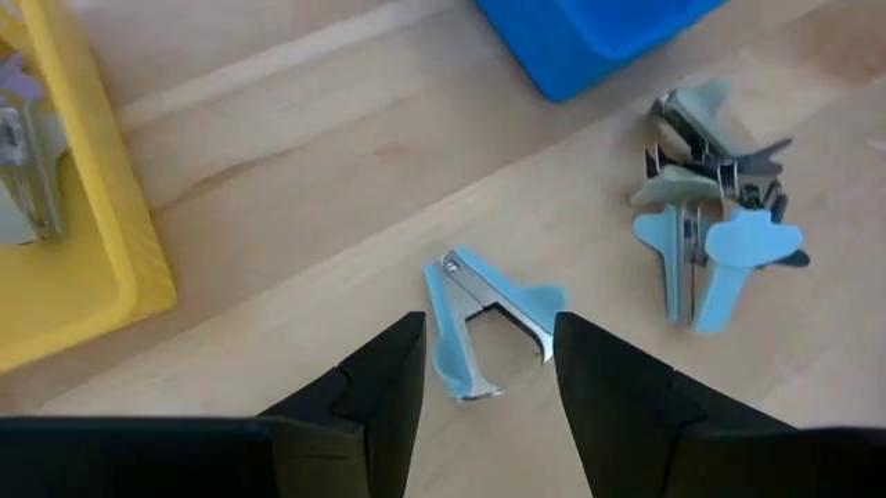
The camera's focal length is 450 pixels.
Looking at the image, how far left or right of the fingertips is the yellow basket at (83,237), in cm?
14.5 cm to the left
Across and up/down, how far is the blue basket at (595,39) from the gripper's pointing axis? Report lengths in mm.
39 mm to the right, then 72 mm up
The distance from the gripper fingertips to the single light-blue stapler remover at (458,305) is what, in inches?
about 2.2 in
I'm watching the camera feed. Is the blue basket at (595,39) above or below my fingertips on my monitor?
above
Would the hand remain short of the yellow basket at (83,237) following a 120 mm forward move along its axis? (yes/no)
no
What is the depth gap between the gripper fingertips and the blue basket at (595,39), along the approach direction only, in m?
about 0.066 m
